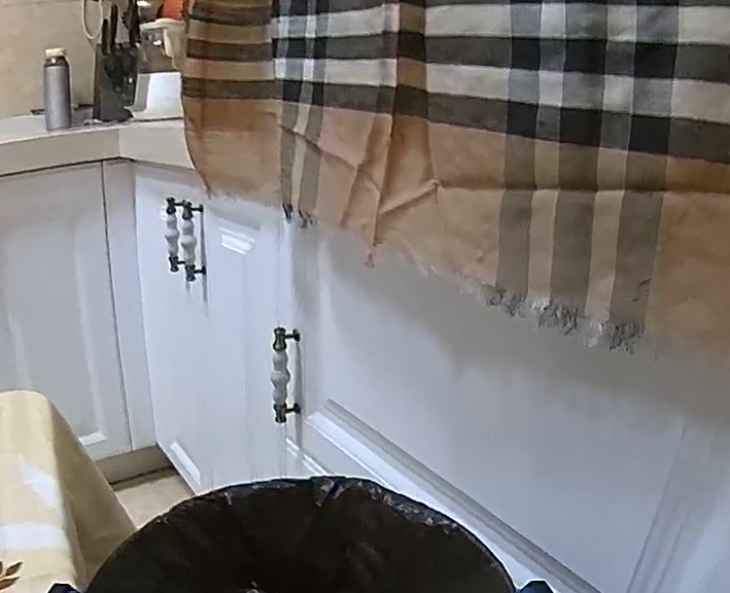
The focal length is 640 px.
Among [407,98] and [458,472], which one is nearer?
[407,98]

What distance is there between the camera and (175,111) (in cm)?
129.8

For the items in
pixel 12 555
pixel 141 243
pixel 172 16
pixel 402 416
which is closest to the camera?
pixel 12 555

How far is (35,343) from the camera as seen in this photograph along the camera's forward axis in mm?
1120

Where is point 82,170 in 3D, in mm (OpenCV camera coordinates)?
(-514, -255, 1092)

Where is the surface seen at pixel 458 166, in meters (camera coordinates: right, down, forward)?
(0.061, -0.085, 0.403)

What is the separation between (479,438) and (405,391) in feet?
0.316

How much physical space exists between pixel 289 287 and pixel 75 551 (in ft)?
1.513

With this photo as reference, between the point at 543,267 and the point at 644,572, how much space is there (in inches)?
8.59

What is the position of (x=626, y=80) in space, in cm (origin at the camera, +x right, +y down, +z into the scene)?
(13.6, -11.8, 30.1)

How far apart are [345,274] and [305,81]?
194mm

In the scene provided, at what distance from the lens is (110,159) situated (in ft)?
3.636

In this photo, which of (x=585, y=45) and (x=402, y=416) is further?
(x=402, y=416)

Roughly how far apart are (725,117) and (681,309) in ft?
0.336

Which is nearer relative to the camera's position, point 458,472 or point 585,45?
point 585,45

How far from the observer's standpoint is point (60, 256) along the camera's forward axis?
1109 millimetres

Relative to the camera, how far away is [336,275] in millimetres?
640

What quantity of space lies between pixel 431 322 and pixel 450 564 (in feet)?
0.668

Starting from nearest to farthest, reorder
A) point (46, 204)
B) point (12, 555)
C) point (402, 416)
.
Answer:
point (12, 555)
point (402, 416)
point (46, 204)

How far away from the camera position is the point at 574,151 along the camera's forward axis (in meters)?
0.331

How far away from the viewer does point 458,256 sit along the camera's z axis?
16.25 inches

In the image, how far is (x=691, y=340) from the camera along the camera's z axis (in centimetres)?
30.2

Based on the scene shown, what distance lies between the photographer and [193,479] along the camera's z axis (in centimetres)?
114.5
